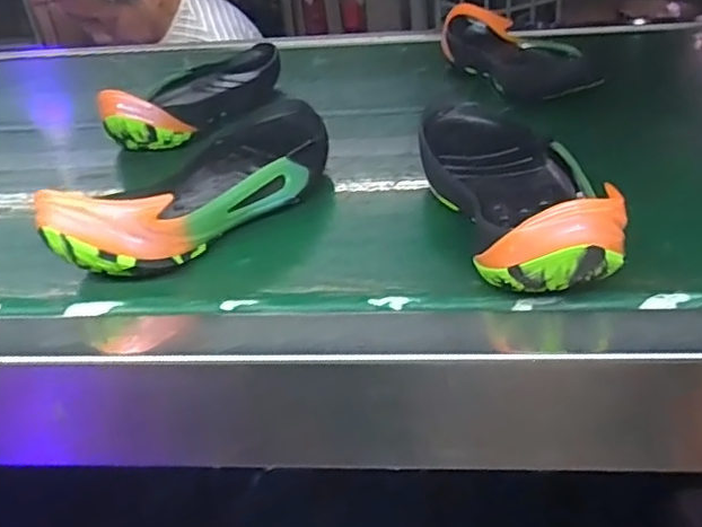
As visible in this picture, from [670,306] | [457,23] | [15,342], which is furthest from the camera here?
[457,23]

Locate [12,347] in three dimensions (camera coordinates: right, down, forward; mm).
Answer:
(-178, 44, 357)

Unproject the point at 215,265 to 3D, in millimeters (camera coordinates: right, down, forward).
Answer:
(-82, 1, 402)

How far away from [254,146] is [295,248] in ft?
0.504

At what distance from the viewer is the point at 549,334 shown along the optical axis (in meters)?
0.335

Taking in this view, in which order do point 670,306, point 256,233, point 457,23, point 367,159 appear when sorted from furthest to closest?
1. point 457,23
2. point 367,159
3. point 256,233
4. point 670,306

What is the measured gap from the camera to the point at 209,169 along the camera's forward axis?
20.01 inches

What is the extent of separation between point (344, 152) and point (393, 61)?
33.5 centimetres

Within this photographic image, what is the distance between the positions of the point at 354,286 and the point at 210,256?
10.1 cm

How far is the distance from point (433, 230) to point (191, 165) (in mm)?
200

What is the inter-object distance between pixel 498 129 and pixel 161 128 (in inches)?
11.32

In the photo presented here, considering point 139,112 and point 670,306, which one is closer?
point 670,306

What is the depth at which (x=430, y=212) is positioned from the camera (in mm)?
439

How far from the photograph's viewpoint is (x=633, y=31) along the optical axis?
0.884 m

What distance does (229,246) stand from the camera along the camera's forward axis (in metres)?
0.422

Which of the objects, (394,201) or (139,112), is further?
(139,112)

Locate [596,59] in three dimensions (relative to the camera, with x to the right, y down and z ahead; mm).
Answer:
(379, -315, 982)

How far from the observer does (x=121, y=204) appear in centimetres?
38.0

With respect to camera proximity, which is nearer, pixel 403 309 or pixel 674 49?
pixel 403 309

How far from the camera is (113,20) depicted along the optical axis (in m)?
1.220

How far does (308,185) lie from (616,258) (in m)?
0.236

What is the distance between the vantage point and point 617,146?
42.30 inches

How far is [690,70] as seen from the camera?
0.807 meters
